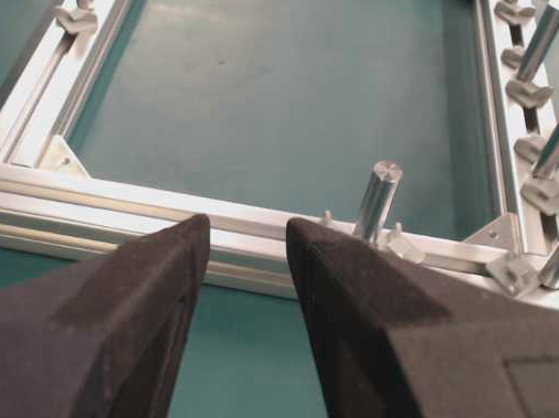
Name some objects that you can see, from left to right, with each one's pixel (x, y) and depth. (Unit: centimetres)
1. silver metal rod: [386, 177], 29.2 cm
2. silver metal clamp block: [396, 243], 33.3 cm
3. silver metal clamp block: [512, 13], 46.5 cm
4. silver metal clamp block: [512, 56], 43.2 cm
5. silver metal clamp block: [513, 271], 32.5 cm
6. silver metal clamp block: [527, 94], 41.2 cm
7. silver metal clamp block: [529, 148], 38.2 cm

